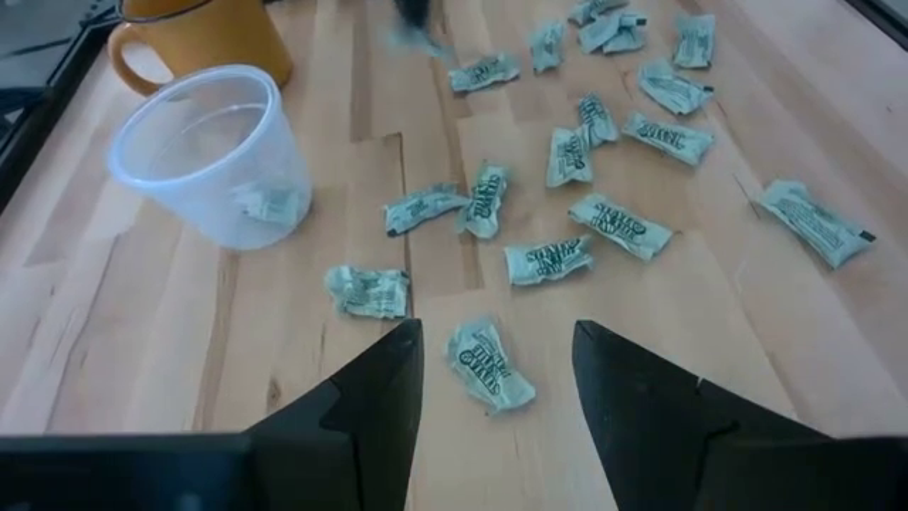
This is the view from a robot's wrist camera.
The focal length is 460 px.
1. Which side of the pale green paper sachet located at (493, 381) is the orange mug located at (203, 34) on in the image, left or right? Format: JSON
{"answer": "left"}
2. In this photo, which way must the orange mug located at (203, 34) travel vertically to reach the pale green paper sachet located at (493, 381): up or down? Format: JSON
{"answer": "down"}
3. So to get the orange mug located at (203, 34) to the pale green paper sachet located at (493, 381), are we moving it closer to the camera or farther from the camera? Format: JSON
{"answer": "closer"}
